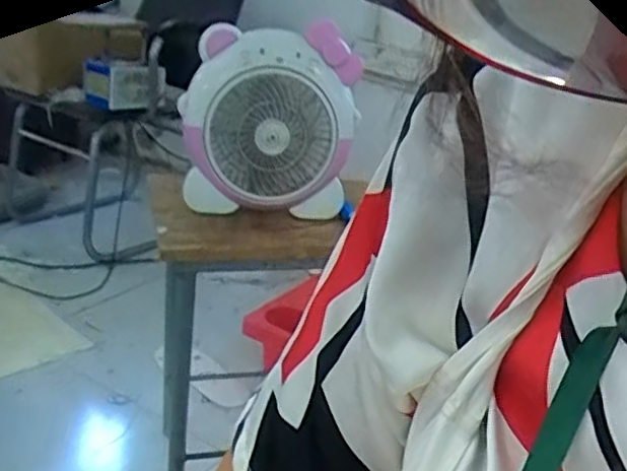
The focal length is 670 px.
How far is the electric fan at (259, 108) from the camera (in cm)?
101.4
